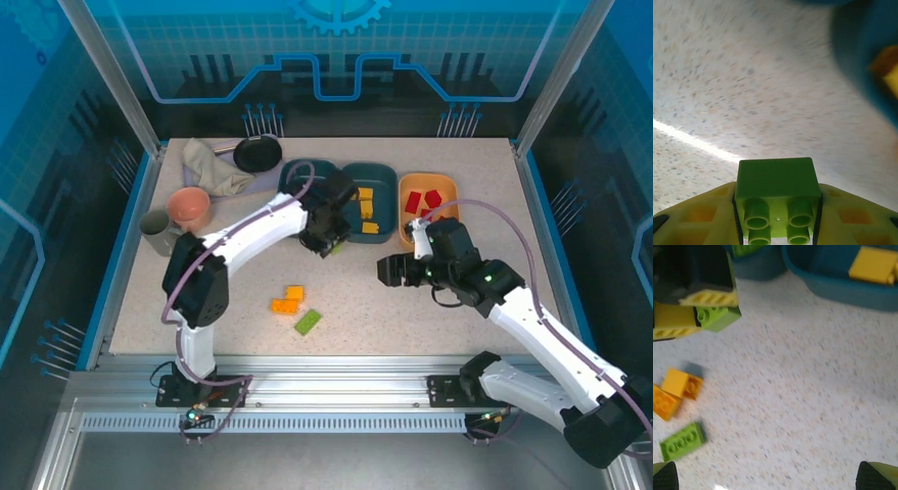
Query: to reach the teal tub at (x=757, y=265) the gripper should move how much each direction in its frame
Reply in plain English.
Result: Seen from the gripper's frame, the fingertips reach the teal tub at (x=757, y=265) by moving 0.9 cm to the left, 6.3 cm up and 25.5 cm forward.
